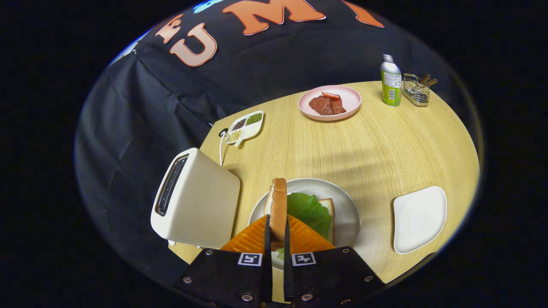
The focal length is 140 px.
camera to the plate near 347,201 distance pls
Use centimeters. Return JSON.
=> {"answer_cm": 20.8}
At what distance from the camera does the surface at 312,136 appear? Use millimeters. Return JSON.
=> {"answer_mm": 358}
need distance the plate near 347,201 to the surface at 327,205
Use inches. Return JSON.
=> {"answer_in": 1.4}
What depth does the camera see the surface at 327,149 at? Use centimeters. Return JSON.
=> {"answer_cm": 31.3}
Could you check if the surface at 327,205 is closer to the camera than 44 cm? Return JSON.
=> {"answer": true}
